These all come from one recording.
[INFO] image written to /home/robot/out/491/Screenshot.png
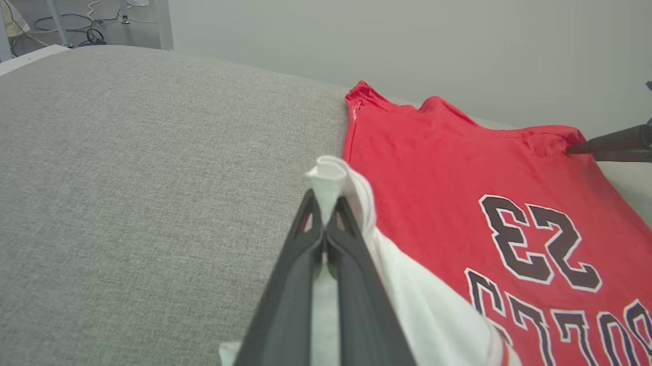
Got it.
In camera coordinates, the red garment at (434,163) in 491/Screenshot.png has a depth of 27.0 centimetres.
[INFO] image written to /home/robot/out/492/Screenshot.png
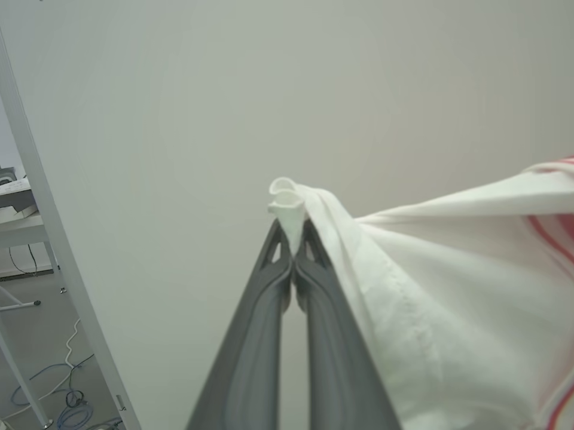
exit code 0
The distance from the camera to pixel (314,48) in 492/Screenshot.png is 34.8 centimetres.
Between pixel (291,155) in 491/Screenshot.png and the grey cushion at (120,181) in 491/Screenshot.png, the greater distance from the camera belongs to pixel (291,155) in 491/Screenshot.png.
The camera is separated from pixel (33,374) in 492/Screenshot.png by 112.6 centimetres.
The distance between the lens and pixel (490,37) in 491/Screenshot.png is 53.8 centimetres.
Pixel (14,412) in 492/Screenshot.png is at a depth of 94.3 centimetres.
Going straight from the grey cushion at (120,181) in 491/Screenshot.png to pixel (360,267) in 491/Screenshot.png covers 19.1 centimetres.
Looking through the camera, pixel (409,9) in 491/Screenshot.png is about 51.5 centimetres away.
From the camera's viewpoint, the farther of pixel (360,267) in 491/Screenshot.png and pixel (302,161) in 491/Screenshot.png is pixel (302,161) in 491/Screenshot.png.
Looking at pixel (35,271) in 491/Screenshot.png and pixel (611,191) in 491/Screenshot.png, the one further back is pixel (611,191) in 491/Screenshot.png.
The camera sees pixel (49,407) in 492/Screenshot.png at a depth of 97.0 centimetres.
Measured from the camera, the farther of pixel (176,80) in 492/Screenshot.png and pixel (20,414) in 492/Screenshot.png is pixel (20,414) in 492/Screenshot.png.
